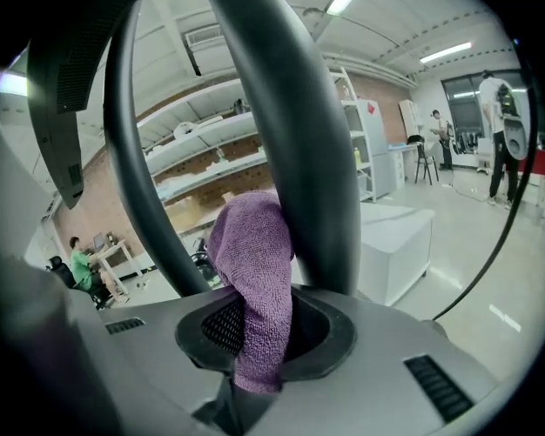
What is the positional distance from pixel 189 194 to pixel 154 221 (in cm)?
195.6

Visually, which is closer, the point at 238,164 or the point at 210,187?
the point at 238,164

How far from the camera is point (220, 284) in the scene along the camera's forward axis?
1.143 meters

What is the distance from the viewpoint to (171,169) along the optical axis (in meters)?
1.573

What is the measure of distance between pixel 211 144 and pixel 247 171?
629mm

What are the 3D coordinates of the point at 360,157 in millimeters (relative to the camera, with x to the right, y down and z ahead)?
(1295, -879, 1626)

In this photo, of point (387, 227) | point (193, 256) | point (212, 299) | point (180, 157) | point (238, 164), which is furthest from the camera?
point (180, 157)

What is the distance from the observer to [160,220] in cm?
14.1

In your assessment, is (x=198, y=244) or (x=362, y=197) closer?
(x=198, y=244)

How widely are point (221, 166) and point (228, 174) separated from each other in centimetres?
66.0

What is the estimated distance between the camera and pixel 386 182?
168.4 centimetres

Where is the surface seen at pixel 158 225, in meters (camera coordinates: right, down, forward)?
(-0.147, 0.010, 0.138)

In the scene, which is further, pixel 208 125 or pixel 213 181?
pixel 213 181

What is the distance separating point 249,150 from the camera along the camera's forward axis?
5.777 feet

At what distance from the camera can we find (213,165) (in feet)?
3.798

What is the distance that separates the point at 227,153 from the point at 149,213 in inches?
74.15

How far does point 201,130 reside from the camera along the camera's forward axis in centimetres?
103.2

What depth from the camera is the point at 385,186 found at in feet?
5.576

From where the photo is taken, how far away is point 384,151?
1538 mm

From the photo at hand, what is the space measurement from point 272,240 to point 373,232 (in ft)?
2.324

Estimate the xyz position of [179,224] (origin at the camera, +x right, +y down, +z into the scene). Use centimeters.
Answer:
(-89.6, 6.7, 111.9)

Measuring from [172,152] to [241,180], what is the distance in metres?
0.967

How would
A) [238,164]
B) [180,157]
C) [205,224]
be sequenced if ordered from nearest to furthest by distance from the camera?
[238,164]
[180,157]
[205,224]
